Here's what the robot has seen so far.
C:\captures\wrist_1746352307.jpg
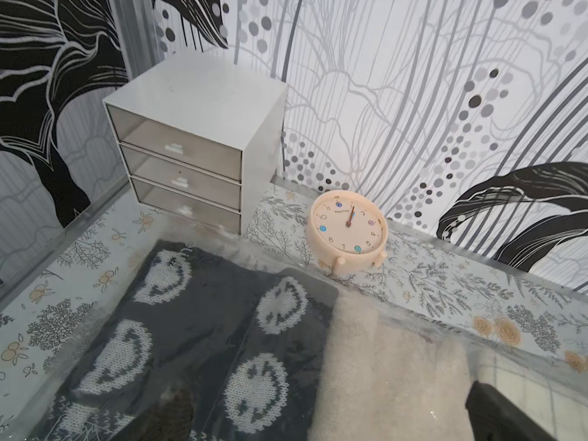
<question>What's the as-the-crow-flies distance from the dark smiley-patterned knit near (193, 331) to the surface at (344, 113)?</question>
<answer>It comes to 13.6 inches.</answer>
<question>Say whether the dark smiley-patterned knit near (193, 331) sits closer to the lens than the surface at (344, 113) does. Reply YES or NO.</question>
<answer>YES.</answer>
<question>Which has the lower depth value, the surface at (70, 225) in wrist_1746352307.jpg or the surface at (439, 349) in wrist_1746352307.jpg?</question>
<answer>It looks like the surface at (439, 349) in wrist_1746352307.jpg is nearer.</answer>
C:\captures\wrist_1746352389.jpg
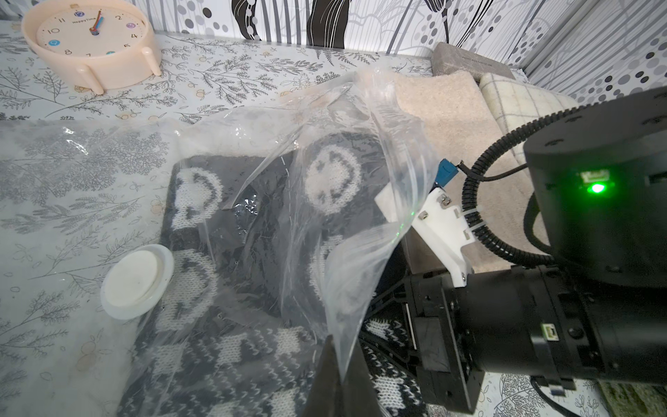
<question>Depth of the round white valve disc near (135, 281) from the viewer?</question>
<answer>Looks like 7.6 inches.</answer>
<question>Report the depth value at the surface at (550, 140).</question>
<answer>I'd say 4.1 inches.</answer>
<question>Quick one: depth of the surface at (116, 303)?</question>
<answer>Approximately 7.5 inches.</answer>
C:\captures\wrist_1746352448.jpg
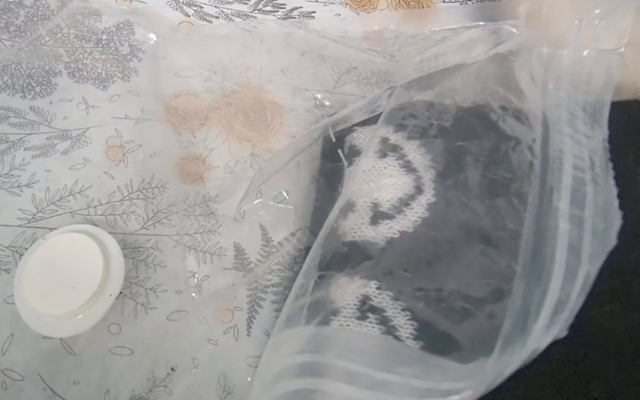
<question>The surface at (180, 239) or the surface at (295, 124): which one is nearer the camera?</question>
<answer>The surface at (180, 239) is closest.</answer>
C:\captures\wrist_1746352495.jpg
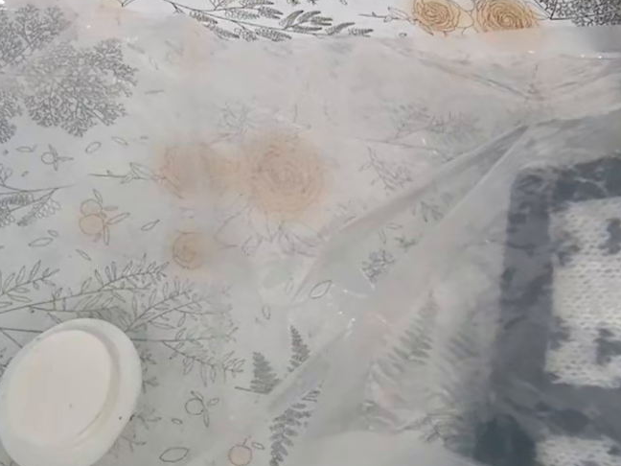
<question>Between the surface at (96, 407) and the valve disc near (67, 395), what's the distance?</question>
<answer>I'd say 0.5 inches.</answer>
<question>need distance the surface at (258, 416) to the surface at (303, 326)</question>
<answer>Looks like 1.6 inches.</answer>
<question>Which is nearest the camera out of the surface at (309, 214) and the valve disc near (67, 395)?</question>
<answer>Going with the valve disc near (67, 395).</answer>
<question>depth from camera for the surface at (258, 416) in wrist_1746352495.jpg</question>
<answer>Its depth is about 9.7 inches.</answer>
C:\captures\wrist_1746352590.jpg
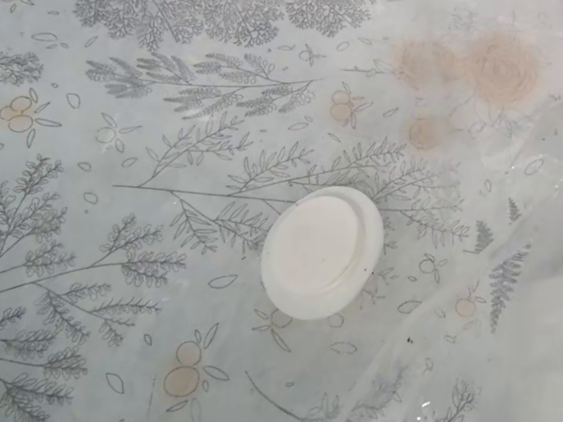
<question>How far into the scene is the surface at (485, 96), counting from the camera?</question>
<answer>Estimated at 10.7 inches.</answer>
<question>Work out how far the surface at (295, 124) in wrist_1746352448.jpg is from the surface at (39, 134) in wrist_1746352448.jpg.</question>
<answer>roughly 6.2 inches</answer>
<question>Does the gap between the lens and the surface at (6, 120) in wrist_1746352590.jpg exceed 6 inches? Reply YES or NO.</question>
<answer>YES.</answer>
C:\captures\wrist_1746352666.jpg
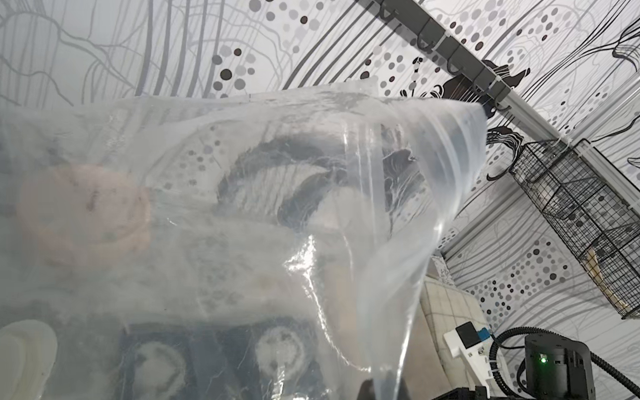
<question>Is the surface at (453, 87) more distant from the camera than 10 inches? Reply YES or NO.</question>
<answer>YES.</answer>
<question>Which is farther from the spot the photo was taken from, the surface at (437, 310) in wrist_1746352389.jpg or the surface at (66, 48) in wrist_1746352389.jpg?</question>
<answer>The surface at (66, 48) in wrist_1746352389.jpg lies farther out.</answer>
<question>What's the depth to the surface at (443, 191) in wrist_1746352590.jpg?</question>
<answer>The surface at (443, 191) in wrist_1746352590.jpg sits about 10.2 inches away.</answer>
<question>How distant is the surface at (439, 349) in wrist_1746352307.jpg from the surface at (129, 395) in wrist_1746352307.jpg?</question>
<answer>It's about 14.2 inches.</answer>
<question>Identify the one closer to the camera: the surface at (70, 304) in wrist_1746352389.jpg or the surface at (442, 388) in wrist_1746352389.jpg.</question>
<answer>Pretty sure it's the surface at (442, 388) in wrist_1746352389.jpg.</answer>
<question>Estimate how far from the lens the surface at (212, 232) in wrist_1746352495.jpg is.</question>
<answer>Maybe 11.0 inches.</answer>
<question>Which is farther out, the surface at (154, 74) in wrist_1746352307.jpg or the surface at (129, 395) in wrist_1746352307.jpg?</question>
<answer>Probably the surface at (154, 74) in wrist_1746352307.jpg.</answer>
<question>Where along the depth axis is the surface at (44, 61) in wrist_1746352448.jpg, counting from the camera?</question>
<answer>Depth: 9.9 inches.</answer>
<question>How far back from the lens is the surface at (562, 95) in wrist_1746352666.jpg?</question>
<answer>Maybe 25.3 inches.</answer>
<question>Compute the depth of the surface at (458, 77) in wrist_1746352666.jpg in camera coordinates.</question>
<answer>Close to 22.0 inches.</answer>
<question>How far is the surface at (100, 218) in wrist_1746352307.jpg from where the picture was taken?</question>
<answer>The camera is 16.6 inches from the surface at (100, 218) in wrist_1746352307.jpg.</answer>
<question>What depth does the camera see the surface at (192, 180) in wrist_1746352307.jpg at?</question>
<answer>It's about 15.0 inches away.</answer>
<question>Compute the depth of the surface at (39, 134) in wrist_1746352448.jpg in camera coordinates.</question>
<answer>9.0 inches from the camera.</answer>
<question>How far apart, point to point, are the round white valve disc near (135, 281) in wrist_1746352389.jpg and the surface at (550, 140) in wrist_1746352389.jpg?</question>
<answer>Roughly 11.3 inches in a straight line.</answer>
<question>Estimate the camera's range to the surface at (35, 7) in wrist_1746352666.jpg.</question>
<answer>The depth is 16.0 inches.</answer>
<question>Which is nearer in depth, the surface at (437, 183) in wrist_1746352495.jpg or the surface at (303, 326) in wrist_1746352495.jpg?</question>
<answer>It looks like the surface at (303, 326) in wrist_1746352495.jpg is nearer.</answer>
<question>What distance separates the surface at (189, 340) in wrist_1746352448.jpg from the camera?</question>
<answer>The depth is 8.2 inches.</answer>
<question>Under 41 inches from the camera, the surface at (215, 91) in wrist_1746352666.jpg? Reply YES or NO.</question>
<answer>YES.</answer>
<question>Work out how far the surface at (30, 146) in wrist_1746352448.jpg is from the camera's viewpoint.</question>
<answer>Looks like 8.8 inches.</answer>
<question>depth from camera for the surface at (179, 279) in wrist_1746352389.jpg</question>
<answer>It's about 8.4 inches away.</answer>
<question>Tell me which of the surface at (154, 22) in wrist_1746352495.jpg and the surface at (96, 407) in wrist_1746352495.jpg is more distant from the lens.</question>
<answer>The farther one is the surface at (154, 22) in wrist_1746352495.jpg.</answer>
